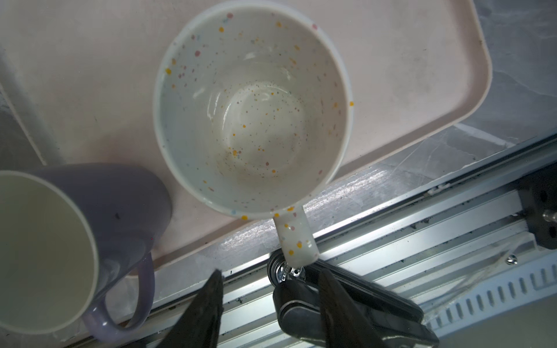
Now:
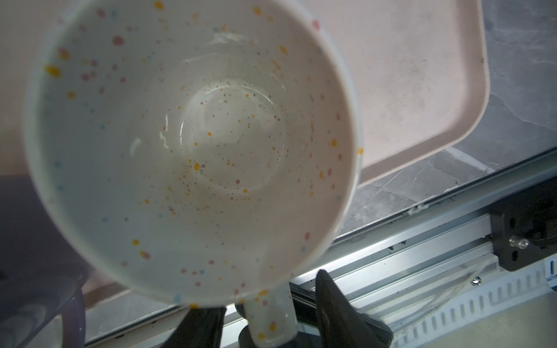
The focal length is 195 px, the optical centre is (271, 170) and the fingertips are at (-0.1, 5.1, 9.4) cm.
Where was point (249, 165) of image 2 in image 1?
[276, 149]
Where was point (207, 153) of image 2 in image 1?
[242, 142]
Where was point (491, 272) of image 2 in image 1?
[528, 251]
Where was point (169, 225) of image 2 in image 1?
[221, 181]
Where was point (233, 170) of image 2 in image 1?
[263, 154]
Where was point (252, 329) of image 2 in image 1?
[284, 248]
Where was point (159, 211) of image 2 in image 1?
[215, 171]
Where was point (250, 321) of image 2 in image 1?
[282, 241]
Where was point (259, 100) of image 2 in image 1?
[282, 96]
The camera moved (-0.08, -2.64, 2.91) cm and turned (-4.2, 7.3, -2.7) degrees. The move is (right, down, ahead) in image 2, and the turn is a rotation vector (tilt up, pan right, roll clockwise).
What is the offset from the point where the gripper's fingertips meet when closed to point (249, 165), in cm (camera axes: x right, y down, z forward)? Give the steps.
Match in image 1: (276, 149)
Lens distortion: small
With the camera's turn undone = (276, 149) rotated by (4.2, -7.3, 2.7) degrees = (252, 134)
Shift in y = 134 − 165 = -31 px
Pixels from centre = 134 − 170 = -36 px
Depth = (focal length × move down − pixels from centre × move ahead) ÷ shift = (195 × (-2.64) − (-36) × 2.91) ÷ (-31) = (-514.8 − (-104.76)) ÷ (-31) = -410.04 ÷ (-31) = 13.2 cm
Right of the camera = (x − centre x) × depth ÷ focal length = (249 − 271) × 13.2 ÷ 195 = -1.5 cm
Down from the camera = (y − centre y) × depth ÷ focal length = (165 − 170) × 13.2 ÷ 195 = -0.3 cm
Offset = (right, down, depth) − fingertips = (-1.5, -0.3, 13.2) − (-0.1, 5.1, 9.4) = (-1.4, -5.4, 3.8) cm
Between the fingers? no
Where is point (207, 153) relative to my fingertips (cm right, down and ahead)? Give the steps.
Match in image 1: (242, 142)
Lens distortion: small
With the camera's turn undone = (242, 142) rotated by (4.2, -7.3, 2.7) degrees = (217, 124)
Shift in y = 124 − 153 = -29 px
Pixels from centre = 124 − 170 = -46 px
Depth = (focal length × move down − pixels from centre × move ahead) ÷ shift = (195 × (-2.64) − (-46) × 2.91) ÷ (-29) = (-514.8 − (-133.86)) ÷ (-29) = -380.94 ÷ (-29) = 13.1 cm
Right of the camera = (x − centre x) × depth ÷ focal length = (207 − 271) × 13.1 ÷ 195 = -4.3 cm
Down from the camera = (y − centre y) × depth ÷ focal length = (153 − 170) × 13.1 ÷ 195 = -1.1 cm
Offset = (right, down, depth) − fingertips = (-4.3, -1.1, 13.1) − (-0.1, 5.1, 9.4) = (-4.2, -6.2, 3.7) cm
Between the fingers? no
